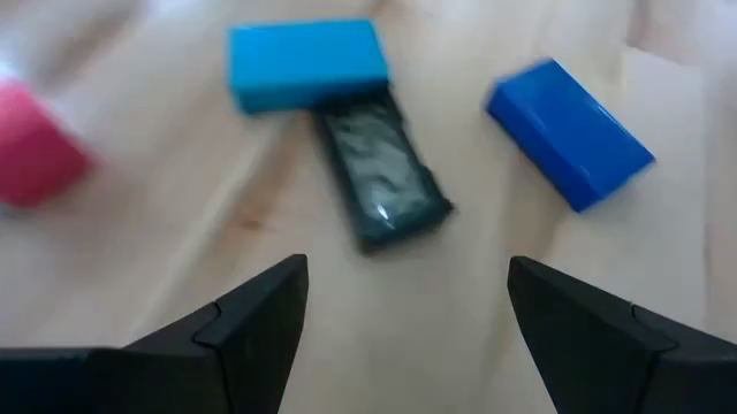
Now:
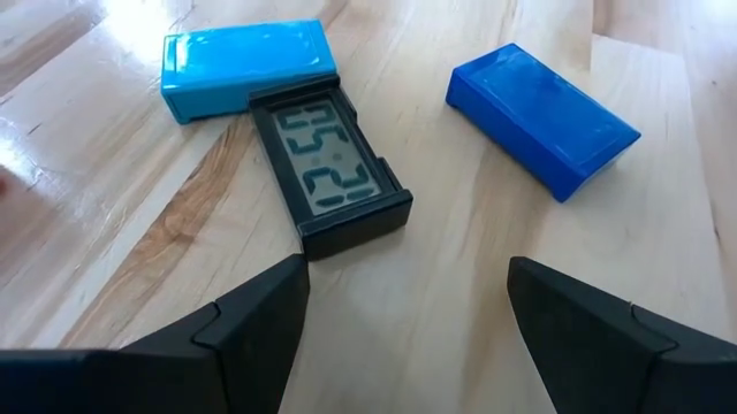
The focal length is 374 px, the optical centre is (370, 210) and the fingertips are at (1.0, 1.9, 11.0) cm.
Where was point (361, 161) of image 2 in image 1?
[410, 171]
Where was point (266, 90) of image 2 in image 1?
[328, 95]
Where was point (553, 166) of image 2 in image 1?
[573, 180]
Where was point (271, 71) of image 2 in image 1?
[331, 76]
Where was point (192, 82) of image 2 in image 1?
[261, 81]
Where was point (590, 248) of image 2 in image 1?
[597, 255]
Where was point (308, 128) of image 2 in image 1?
[364, 134]
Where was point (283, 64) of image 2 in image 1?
[341, 69]
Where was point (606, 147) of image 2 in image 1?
[622, 168]
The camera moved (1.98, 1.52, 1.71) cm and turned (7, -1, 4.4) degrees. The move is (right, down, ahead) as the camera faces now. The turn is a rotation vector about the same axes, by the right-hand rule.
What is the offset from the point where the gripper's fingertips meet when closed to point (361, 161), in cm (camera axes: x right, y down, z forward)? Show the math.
Match in image 1: (410, 171)
Lens distortion: small
With the camera's turn undone = (410, 171) rotated by (-7, 1, -4.4) degrees = (415, 214)
Parallax in x = 415 - 361 = 54 px
Pixels from centre = 415 - 370 = 45 px
Depth = (focal length × move right - pixels from centre × move ahead) / parallax = (374 × 1.98 - 45 × 1.71) / 54 = (740.52 - 76.95) / 54 = 663.57 / 54 = 12.3 cm
Right of the camera = (x - centre x) × depth / focal length = (361 - 370) × 12.3 / 374 = -0.3 cm
Down from the camera = (y - centre y) × depth / focal length = (161 - 210) × 12.3 / 374 = -1.6 cm
Offset = (right, down, depth) - fingertips = (-0.3, -1.6, 12.3) - (1.0, 1.9, 11.0) = (-1.3, -3.5, 1.3) cm
If I closed now, would that point be between the fingertips? no
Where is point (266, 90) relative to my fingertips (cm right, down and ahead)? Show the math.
Match in image 1: (328, 95)
Lens distortion: small
With the camera's turn undone = (328, 95) rotated by (-7, 1, -4.4) degrees = (329, 147)
Parallax in x = 329 - 266 = 63 px
Pixels from centre = 329 - 370 = -41 px
Depth = (focal length × move right - pixels from centre × move ahead) / parallax = (374 × 1.98 - (-41) × 1.71) / 63 = (740.52 - (-70.11)) / 63 = 810.63 / 63 = 12.9 cm
Right of the camera = (x - centre x) × depth / focal length = (266 - 370) × 12.9 / 374 = -3.6 cm
Down from the camera = (y - centre y) × depth / focal length = (90 - 210) × 12.9 / 374 = -4.1 cm
Offset = (right, down, depth) - fingertips = (-3.6, -4.1, 12.9) - (1.0, 1.9, 11.0) = (-4.6, -6.0, 1.9) cm
If I closed now, would that point be between the fingertips? no
